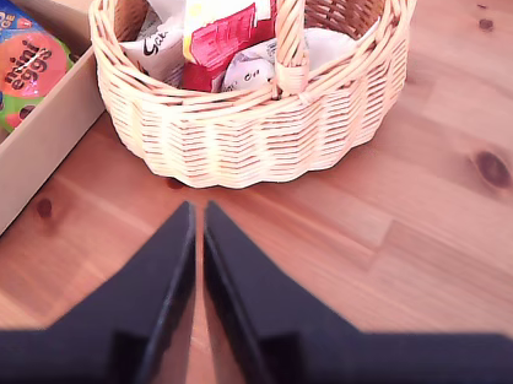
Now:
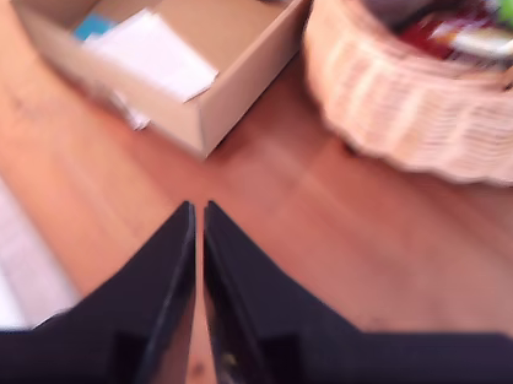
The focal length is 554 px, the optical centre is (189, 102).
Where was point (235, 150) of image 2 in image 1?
[61, 216]
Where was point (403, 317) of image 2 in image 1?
hidden
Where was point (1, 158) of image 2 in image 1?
out of view
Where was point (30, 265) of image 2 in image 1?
out of view
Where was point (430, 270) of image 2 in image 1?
hidden
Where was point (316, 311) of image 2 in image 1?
on the gripper
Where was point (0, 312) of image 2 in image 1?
out of view
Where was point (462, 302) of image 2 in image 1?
hidden
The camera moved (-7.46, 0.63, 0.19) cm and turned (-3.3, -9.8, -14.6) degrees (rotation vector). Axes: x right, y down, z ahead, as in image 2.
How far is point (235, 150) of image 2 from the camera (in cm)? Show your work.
Match in image 1: (61, 216)
Lens distortion: small
Without the rotation = (61, 216) rotated by (3.3, 9.8, 14.6) degrees = (138, 158)
Disparity in x = 138 - 235 = -97 px
Pixels from centre = 138 - 189 = -51 px
Depth = (focal length · move right - pixels from centre · move ahead) / disparity = (554 · (-7.46) - (-51) · 0.19) / (-97) = (-4132.84 - (-9.69)) / (-97) = -4123.15 / (-97) = 42.5 cm
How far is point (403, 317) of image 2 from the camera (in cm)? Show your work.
Match in image 1: hidden, so can't triangulate
Estimated depth ≈ 35.0 cm
